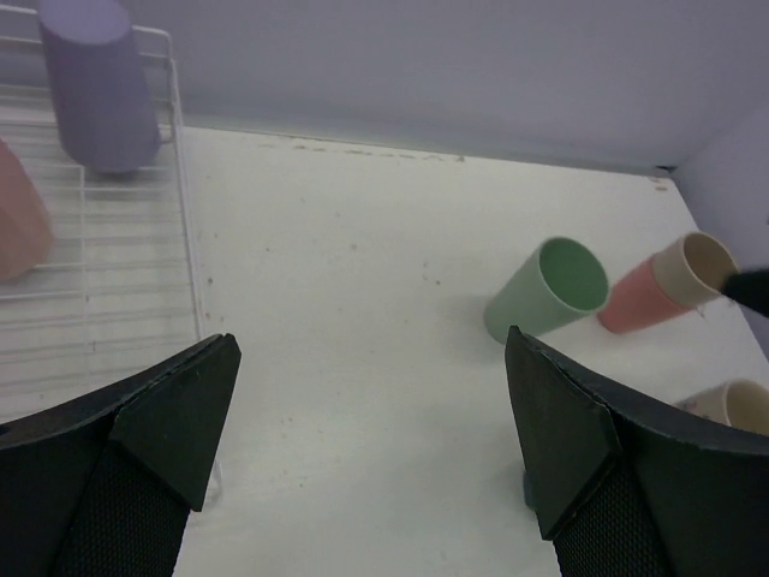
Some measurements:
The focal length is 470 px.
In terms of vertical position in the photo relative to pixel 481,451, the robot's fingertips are further up.
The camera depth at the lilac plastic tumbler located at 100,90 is 368 millimeters.
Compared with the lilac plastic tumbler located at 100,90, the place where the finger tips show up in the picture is lower.
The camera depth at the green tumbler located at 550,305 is 453 millimeters.
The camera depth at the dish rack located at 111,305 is 425 millimeters.
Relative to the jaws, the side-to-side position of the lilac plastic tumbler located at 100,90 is 221 millimeters to the left.
